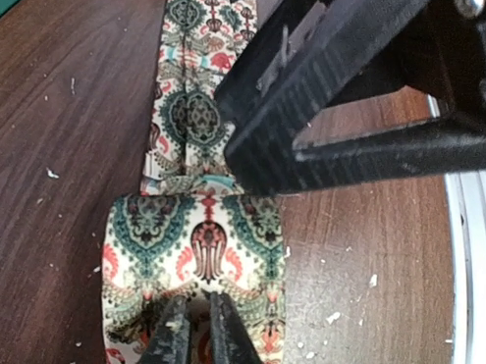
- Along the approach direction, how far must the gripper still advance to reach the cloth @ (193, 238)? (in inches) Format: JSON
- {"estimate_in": 0.5}
